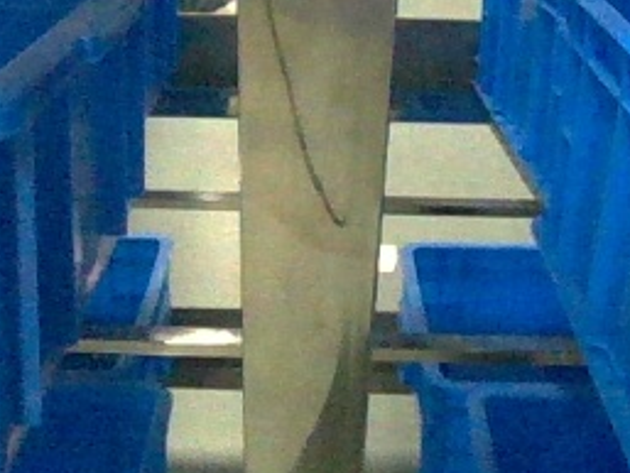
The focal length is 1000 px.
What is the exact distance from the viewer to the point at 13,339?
416 mm

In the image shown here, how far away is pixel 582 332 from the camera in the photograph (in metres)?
0.517

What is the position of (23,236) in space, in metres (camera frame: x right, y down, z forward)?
(-0.119, -0.001, 0.405)

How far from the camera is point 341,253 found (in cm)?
26.8

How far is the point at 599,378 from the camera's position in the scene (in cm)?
48.6

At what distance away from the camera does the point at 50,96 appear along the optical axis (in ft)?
1.326

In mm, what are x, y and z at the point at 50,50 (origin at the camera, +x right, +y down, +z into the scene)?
(-115, -82, 425)

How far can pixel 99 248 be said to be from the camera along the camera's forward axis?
58.1 cm

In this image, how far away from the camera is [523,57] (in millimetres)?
765

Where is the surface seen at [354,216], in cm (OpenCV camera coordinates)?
(1.0, -0.6, 26.1)

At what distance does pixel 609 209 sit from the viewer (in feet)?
1.561

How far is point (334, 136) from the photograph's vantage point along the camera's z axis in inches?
9.73
